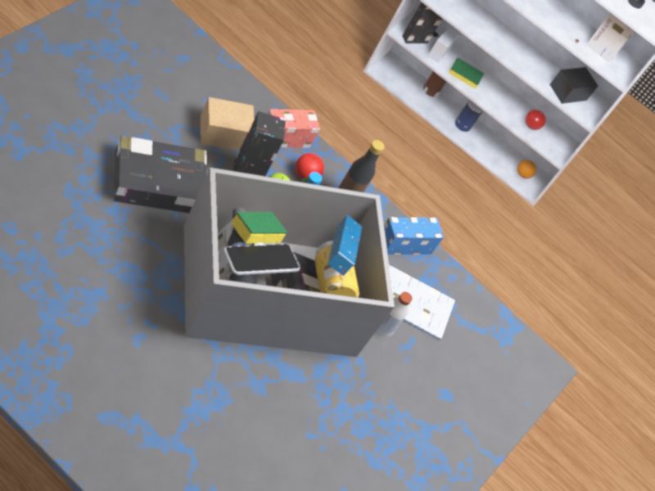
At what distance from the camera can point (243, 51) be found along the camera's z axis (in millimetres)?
4289

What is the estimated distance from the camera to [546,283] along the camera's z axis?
4.173m

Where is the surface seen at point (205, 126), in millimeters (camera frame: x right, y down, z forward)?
(-297, -289, 2936)

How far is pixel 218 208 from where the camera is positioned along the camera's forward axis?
273.2 cm

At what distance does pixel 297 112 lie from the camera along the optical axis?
3.021 m

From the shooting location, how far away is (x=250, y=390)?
2.604 m

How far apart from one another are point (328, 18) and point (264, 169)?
181.5 cm

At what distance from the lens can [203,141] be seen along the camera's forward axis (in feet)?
9.666

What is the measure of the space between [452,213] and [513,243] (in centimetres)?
24.1

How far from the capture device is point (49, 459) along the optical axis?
2.365 metres

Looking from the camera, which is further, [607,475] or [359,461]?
[607,475]

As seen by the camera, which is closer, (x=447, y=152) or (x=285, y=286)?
(x=285, y=286)

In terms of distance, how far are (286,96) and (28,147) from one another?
160.2cm

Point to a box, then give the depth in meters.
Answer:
(225, 123), 2.916 meters

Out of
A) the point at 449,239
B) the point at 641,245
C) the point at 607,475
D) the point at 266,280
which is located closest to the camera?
the point at 266,280

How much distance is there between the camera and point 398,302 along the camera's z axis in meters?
2.737

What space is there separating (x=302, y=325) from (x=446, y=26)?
2043 mm

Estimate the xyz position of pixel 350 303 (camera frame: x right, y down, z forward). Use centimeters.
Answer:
(4.8, 12.2, 256.2)
